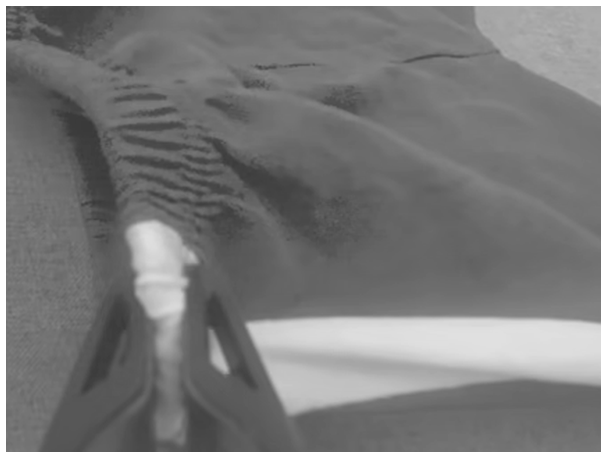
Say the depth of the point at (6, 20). roughly 18 centimetres
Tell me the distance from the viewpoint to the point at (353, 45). roughly 27 centimetres
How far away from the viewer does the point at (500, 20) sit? roughly 39 centimetres
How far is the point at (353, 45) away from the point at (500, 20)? roughly 16 centimetres
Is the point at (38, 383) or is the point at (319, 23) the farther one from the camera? the point at (319, 23)
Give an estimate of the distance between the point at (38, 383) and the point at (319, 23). roughly 18 centimetres
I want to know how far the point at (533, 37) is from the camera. roughly 40 centimetres
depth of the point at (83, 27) roughly 21 centimetres
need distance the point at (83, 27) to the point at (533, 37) roughly 27 centimetres
